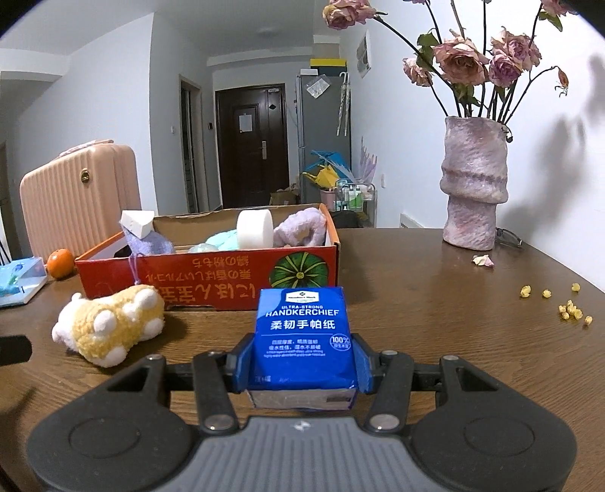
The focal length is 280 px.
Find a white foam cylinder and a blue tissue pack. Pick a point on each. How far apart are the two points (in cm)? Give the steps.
White foam cylinder: at (255, 224), depth ≈ 30.5 cm
Blue tissue pack: at (303, 364), depth ≈ 12.1 cm
Difference across the image ≈ 10.8 cm
Depth difference = 30.5 − 12.1 = 18.4 cm
Distance = √(difference across the image² + depth difference²) = √(10.8² + 18.4²) = 21.3 cm
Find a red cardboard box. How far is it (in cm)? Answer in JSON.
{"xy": [223, 281], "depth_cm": 28.2}
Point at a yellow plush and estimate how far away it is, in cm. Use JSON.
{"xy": [101, 328], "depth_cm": 18.5}
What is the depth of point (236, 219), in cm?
48.2
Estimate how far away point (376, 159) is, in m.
1.845
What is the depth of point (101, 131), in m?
2.115
